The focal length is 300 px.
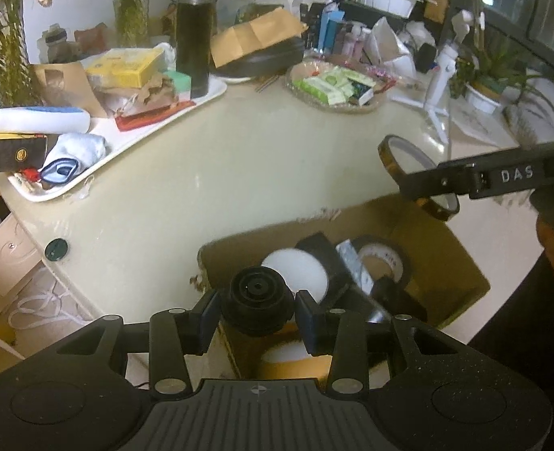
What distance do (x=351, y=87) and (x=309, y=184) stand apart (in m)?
0.296

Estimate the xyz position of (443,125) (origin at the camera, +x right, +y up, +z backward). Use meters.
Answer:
(0.416, 0.245, -0.629)

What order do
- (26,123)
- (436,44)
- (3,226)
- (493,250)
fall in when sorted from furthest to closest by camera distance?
(436,44) > (3,226) > (493,250) > (26,123)

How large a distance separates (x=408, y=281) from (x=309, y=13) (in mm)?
777

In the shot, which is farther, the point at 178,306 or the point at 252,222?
the point at 252,222

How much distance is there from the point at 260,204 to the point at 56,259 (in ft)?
0.814

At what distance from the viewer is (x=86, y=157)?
329 mm

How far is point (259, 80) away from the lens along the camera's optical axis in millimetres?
609

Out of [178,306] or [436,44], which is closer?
[178,306]

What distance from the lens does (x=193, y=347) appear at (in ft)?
0.316

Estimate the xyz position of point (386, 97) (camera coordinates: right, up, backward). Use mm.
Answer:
(273, 311, -653)

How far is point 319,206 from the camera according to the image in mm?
374

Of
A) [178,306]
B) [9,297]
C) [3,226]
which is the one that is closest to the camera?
[178,306]

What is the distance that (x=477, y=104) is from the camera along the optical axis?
1.305 metres

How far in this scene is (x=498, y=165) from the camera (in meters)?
0.131

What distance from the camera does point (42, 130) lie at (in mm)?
322

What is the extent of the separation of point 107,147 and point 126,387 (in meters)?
0.427

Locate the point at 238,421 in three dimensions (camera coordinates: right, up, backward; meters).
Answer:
(-0.007, -0.039, -0.050)

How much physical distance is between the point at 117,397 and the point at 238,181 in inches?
13.64

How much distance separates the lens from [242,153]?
0.423m

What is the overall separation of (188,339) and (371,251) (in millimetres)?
254

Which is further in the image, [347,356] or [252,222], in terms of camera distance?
[252,222]

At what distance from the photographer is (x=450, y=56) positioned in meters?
0.500
